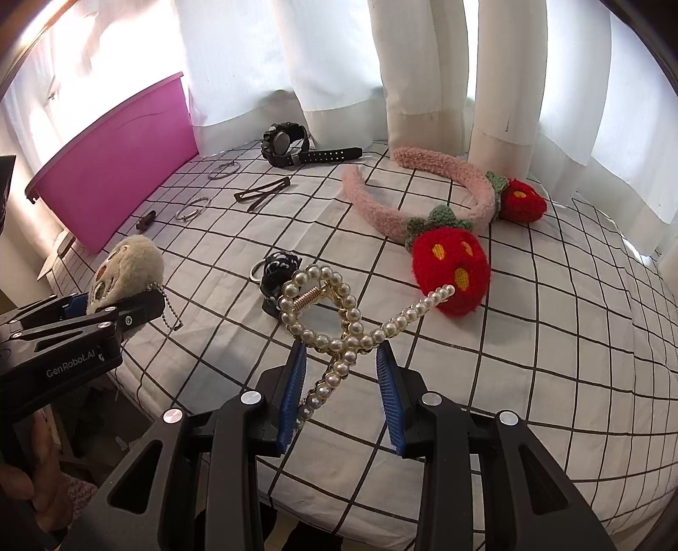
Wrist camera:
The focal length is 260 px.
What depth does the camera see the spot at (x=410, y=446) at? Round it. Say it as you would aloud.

six centimetres

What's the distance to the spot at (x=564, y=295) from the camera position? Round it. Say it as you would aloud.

seventeen centimetres

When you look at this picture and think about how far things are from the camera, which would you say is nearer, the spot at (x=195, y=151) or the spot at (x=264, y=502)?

the spot at (x=264, y=502)

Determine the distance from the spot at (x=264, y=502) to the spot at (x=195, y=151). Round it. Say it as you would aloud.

fifty-six centimetres

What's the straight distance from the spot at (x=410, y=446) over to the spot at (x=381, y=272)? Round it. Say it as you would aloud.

fifteen centimetres

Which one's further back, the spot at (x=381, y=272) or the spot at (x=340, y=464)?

the spot at (x=381, y=272)

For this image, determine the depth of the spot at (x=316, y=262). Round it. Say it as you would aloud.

twenty-one centimetres

